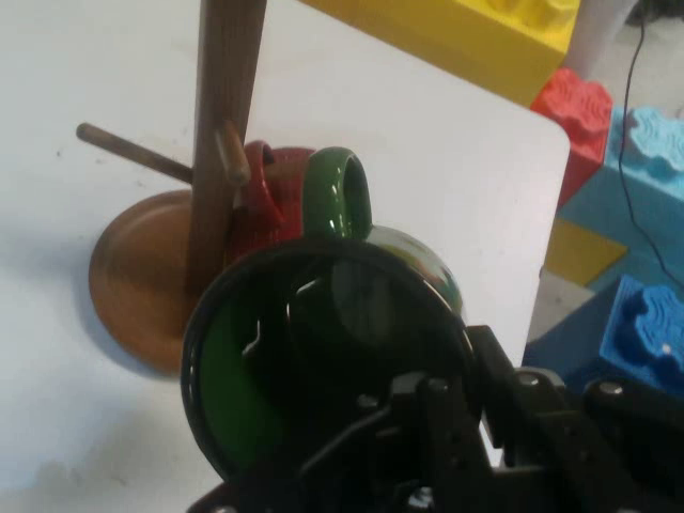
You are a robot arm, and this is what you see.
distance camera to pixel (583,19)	0.997 metres.
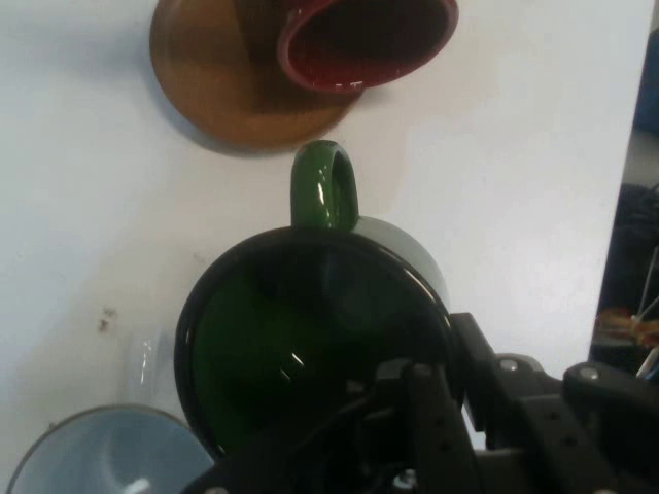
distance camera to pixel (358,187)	0.411 metres.
